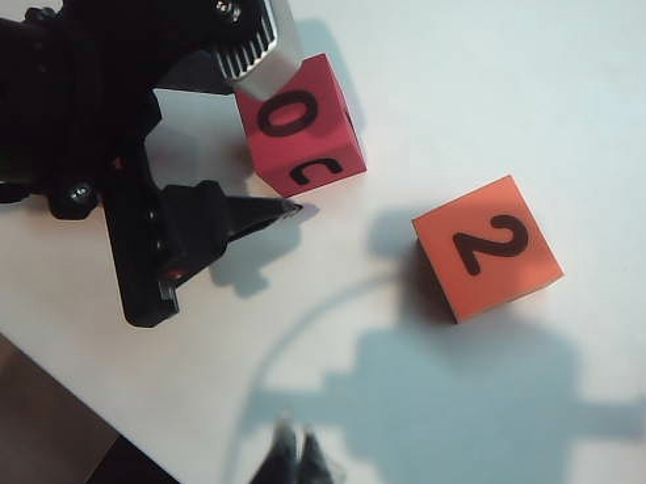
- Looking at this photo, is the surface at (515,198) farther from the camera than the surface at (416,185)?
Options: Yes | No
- No
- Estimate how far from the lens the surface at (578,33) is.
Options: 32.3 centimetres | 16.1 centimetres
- 32.3 centimetres
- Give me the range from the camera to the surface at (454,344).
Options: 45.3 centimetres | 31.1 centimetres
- 31.1 centimetres
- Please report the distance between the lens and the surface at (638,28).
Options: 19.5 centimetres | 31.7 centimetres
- 31.7 centimetres
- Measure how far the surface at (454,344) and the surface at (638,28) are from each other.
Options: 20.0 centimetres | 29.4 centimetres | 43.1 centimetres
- 20.0 centimetres
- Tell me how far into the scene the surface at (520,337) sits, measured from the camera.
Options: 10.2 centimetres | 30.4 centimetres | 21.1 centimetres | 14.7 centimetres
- 30.4 centimetres
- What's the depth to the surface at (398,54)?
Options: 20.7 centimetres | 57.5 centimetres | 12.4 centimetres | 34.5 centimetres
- 34.5 centimetres
